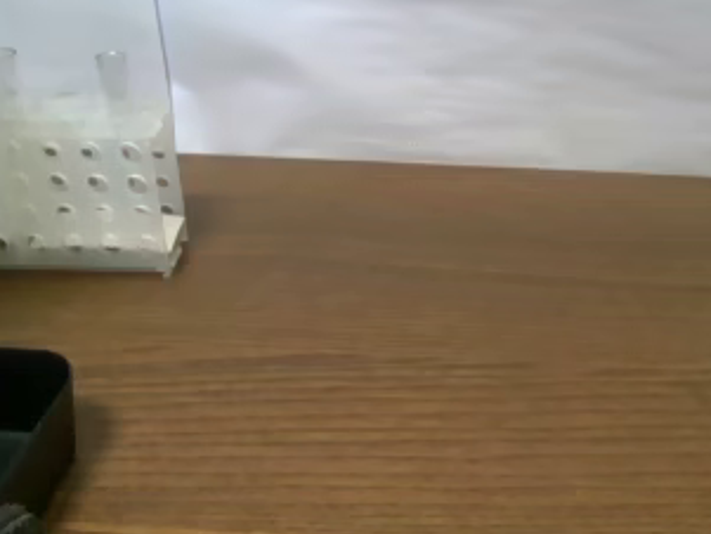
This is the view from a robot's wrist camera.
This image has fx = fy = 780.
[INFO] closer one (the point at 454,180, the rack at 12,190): the rack at 12,190
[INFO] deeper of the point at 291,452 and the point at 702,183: the point at 702,183
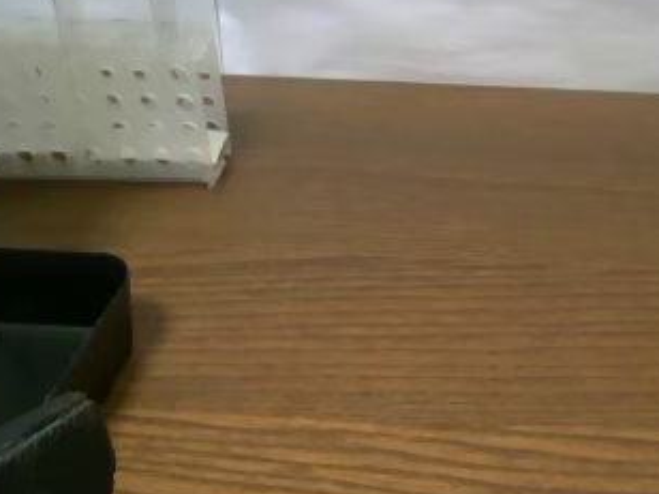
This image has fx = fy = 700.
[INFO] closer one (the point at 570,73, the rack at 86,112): the rack at 86,112
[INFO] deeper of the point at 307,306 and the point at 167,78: the point at 167,78
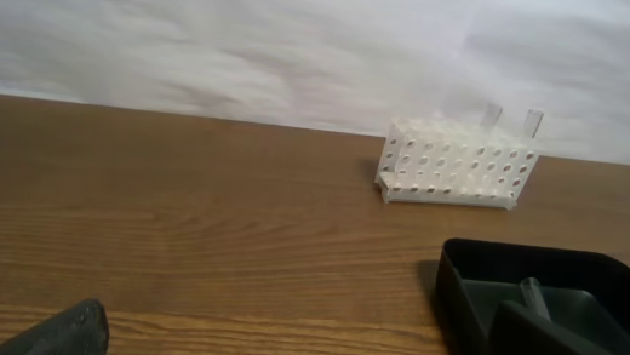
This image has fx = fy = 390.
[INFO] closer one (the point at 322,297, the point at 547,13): the point at 322,297
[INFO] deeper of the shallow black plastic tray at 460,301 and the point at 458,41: the point at 458,41
